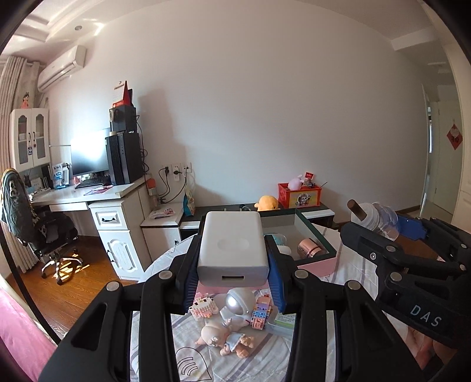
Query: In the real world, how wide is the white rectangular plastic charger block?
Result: 1.5 inches
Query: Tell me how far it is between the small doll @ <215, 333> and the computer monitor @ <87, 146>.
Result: 67.3 inches
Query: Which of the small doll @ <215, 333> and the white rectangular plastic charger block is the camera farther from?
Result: the small doll
